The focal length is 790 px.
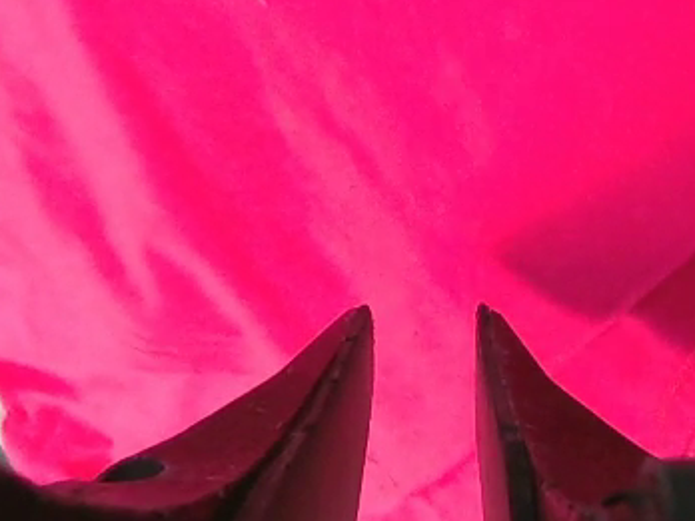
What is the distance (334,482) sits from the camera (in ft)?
0.357

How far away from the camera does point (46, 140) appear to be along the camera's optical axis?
203mm

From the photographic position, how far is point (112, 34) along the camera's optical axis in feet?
0.561

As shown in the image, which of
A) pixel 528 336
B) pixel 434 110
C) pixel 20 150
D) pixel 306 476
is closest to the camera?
pixel 306 476

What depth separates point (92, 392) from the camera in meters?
0.323

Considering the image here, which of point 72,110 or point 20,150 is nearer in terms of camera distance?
point 72,110

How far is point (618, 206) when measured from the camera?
130 mm

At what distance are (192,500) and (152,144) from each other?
129mm

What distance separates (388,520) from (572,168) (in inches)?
6.51

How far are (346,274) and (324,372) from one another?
0.072 metres

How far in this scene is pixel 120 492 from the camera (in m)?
0.069

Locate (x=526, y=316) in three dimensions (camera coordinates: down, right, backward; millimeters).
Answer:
(11, 37, -159)

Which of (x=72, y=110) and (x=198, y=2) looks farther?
(x=72, y=110)

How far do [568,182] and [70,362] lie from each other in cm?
23.6

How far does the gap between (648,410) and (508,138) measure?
64mm

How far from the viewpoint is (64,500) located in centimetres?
4.5

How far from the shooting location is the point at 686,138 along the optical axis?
0.379 ft

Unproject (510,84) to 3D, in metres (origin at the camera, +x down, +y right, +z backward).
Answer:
(-0.029, 0.027, -0.128)

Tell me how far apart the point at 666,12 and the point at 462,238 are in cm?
6.2

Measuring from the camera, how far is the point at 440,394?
0.191 m

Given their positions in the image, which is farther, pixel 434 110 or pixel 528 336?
pixel 528 336

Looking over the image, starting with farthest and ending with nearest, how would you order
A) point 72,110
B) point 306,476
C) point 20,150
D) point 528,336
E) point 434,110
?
point 20,150 → point 72,110 → point 528,336 → point 434,110 → point 306,476

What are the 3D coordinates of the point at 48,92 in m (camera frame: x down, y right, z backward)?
(-0.039, -0.069, -0.192)
